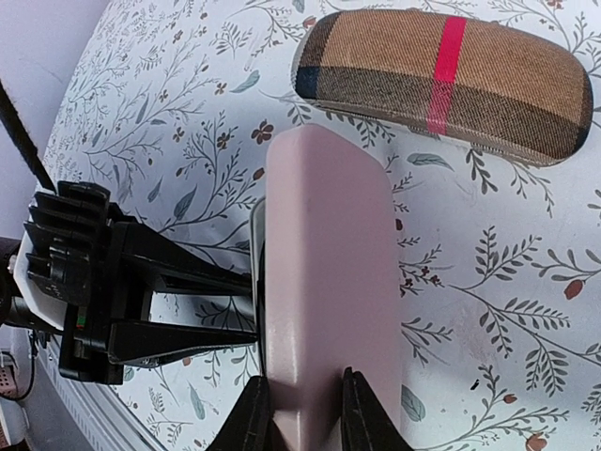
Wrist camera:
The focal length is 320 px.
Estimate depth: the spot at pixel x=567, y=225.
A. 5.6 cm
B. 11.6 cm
B. 11.6 cm
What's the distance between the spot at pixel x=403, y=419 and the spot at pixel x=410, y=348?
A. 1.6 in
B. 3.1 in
A. 1.6 in
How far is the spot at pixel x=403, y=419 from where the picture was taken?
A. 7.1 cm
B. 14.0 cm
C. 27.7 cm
B. 14.0 cm
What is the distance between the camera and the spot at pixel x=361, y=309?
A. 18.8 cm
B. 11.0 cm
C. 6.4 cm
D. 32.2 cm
B. 11.0 cm
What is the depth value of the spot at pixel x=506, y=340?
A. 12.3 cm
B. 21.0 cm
A. 12.3 cm
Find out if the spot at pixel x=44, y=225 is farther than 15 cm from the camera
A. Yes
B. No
B. No
